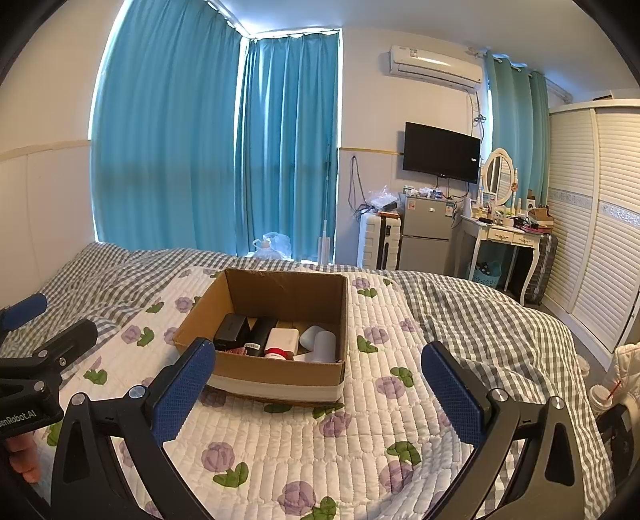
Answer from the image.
> Between the white floral quilt at (360, 431) and the white suitcase at (378, 240), what's closest to the camera?
(a) the white floral quilt
(b) the white suitcase
a
> What distance separates the spot at (364, 138) from the camera?
(a) 28 cm
(b) 190 cm
(c) 53 cm
(d) 100 cm
b
> How far off is the black box at (261, 330) from whoever took this picture?
(a) 63 cm
(b) 96 cm
(c) 27 cm
(d) 41 cm
d
> From where this photo was taken, how far away is the black case at (229, 330)?
(a) 69 cm
(b) 230 cm
(c) 126 cm
(d) 38 cm
d
> How far would I have to move to get from the open cardboard box at (279, 372) to the grey checked blanket at (479, 312) in a straight line?
(a) 109 cm
(b) 41 cm
(c) 67 cm
b
> Give the depth of the open cardboard box at (279, 372) relative to the camera.
(a) 17 cm
(b) 41 cm
(c) 26 cm
(d) 11 cm
c
> If you measured from the camera, would the small fridge at (424, 236) or the grey checked blanket at (479, 312) be closer?
(a) the grey checked blanket
(b) the small fridge
a
